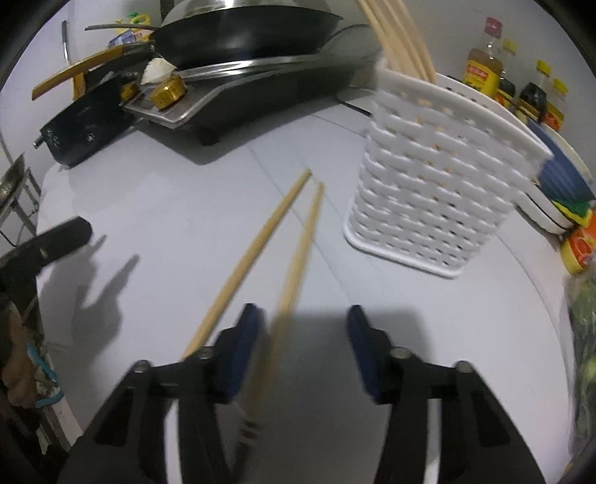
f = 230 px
(1) Along the viewing direction, how far away is the white woven utensil basket at 439,194? Report lengths in meters.
Solution: approximately 0.098 metres
(2) Along the viewing direction, how far away is point 166,171? Report lengths in meters.
Solution: approximately 0.215 metres
(3) Along the viewing direction, how far away is point 342,116? Report lengths in meters.
Solution: approximately 0.298 metres
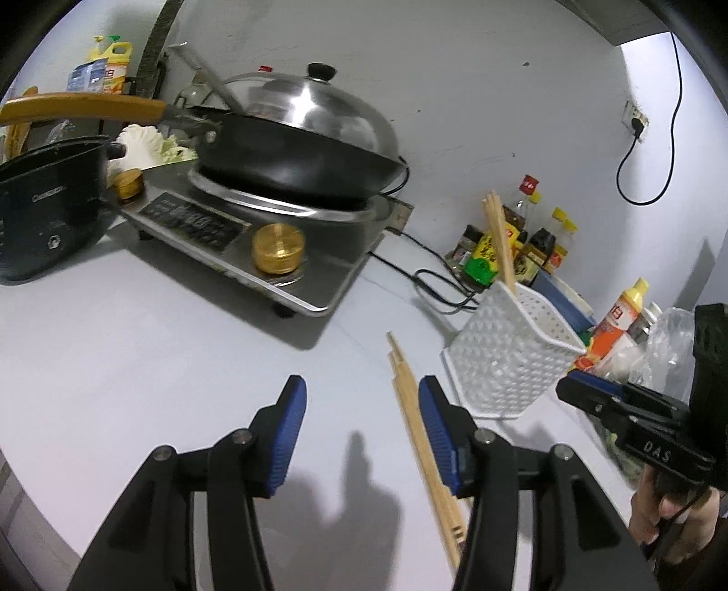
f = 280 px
(4) Along the viewing direction, how far away is the white basket at 505,359? Report lengths in meters.
Solution: approximately 0.225 metres
(5) Along the viewing direction, how far away is point 291,141? Report lengths in meters.
Solution: approximately 0.214 metres
(6) Along the viewing direction, how far away is point 145,277? Report lengths in meters.
Solution: approximately 0.235 metres
